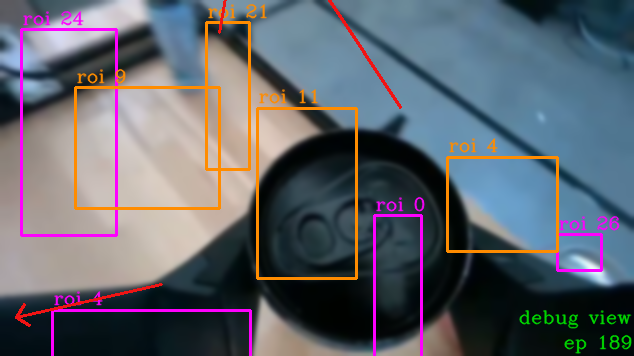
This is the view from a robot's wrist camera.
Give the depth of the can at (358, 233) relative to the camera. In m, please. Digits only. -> 0.086
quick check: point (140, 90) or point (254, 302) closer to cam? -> point (254, 302)
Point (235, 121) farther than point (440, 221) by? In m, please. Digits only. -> 0.443
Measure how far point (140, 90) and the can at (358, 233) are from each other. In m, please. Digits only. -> 0.576
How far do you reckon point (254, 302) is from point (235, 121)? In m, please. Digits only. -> 0.470
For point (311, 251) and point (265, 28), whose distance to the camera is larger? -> point (265, 28)
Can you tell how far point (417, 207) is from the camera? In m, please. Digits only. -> 0.091
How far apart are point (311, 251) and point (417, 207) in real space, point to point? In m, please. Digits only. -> 0.032
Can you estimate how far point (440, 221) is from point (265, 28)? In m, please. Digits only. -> 2.059
